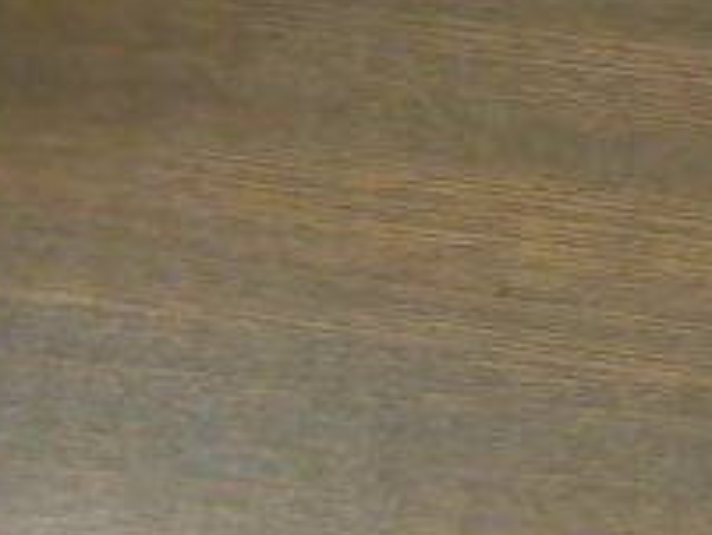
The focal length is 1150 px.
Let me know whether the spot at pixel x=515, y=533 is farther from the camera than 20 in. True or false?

false

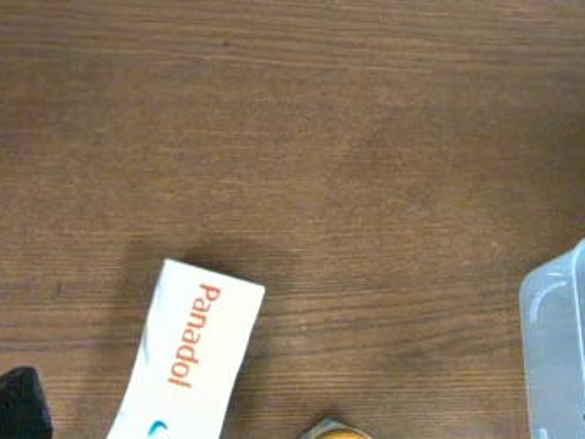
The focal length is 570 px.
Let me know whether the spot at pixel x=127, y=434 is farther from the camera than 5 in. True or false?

true

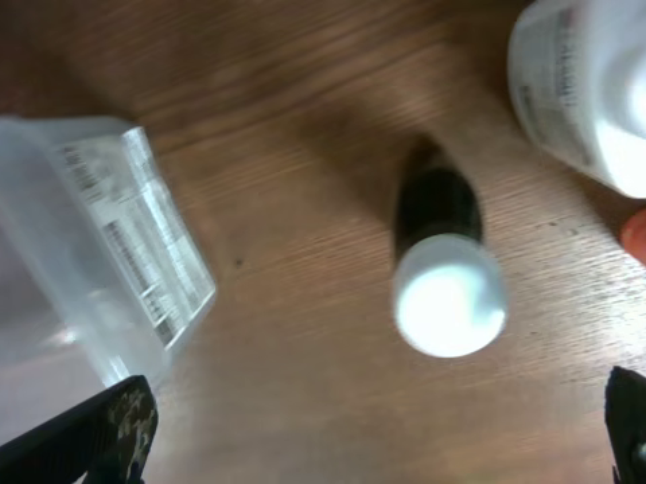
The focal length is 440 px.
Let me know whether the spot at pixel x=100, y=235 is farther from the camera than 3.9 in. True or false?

true

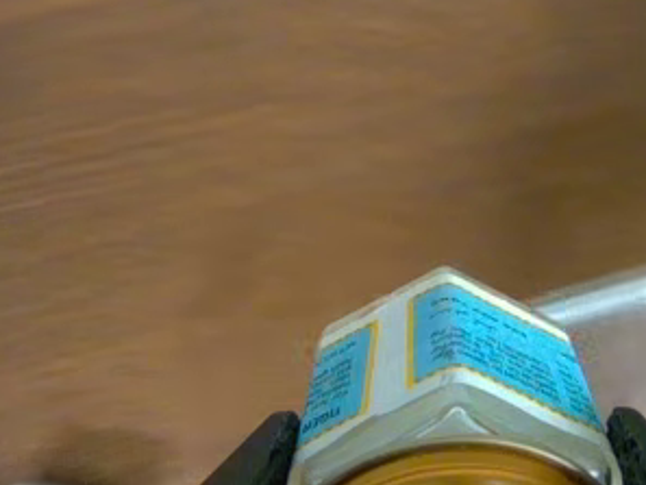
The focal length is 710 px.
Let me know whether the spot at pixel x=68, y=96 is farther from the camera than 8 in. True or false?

true

